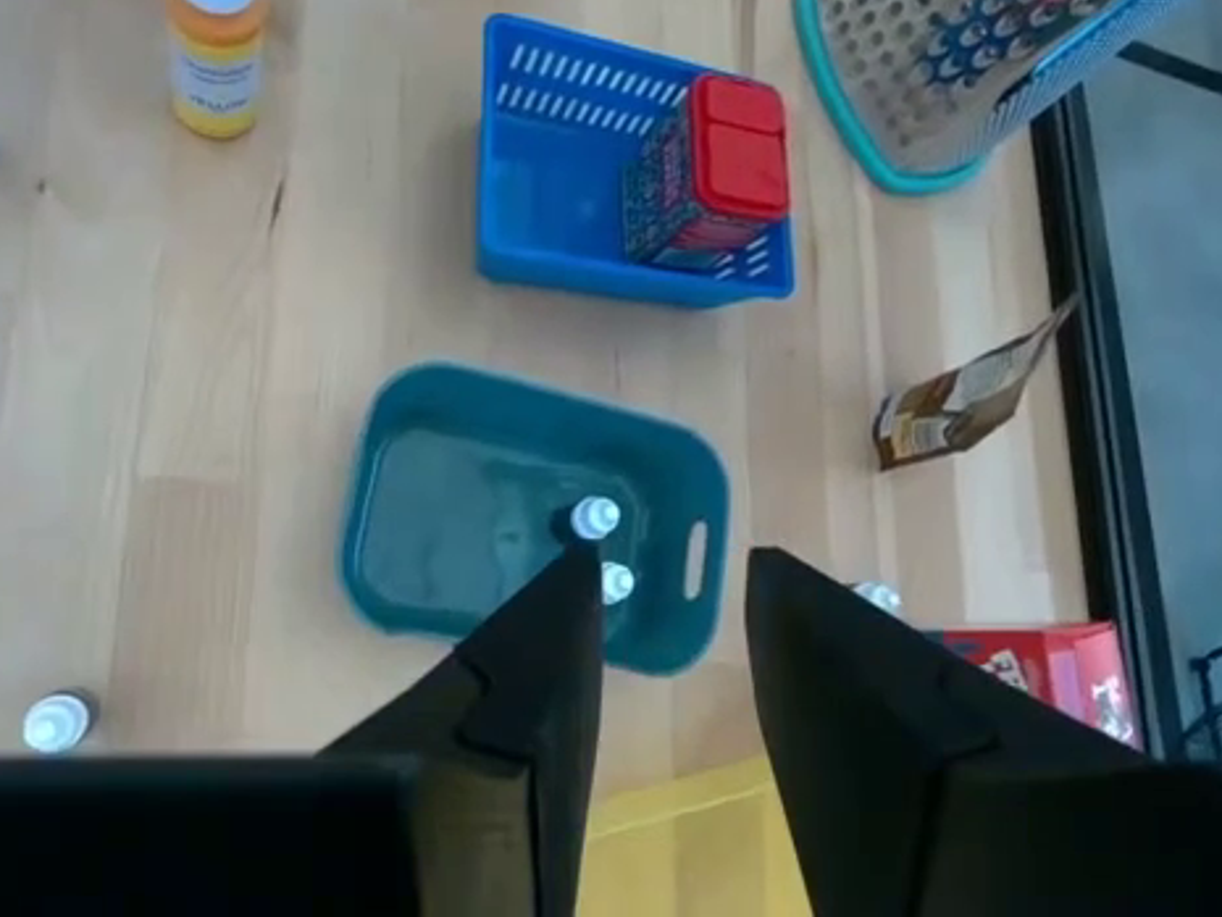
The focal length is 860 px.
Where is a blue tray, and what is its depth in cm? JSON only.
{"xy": [558, 232], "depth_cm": 42.6}
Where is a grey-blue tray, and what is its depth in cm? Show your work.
Position in the image: (427, 534)
Edges: (353, 487), (724, 548)
Span in the image = √((724 − 353)² + (548 − 487)²) = 376 px
Physical span ≈ 15.8 cm
Distance from the camera = focal length × physical span ÷ span in the image = 860 × 15.8 ÷ 376 = 36.1 cm
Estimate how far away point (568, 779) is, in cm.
7.4
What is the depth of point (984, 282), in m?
0.54
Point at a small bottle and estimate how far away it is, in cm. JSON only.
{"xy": [595, 521], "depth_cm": 35.9}
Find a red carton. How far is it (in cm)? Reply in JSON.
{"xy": [718, 151], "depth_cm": 37.0}
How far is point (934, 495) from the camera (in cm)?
49.0
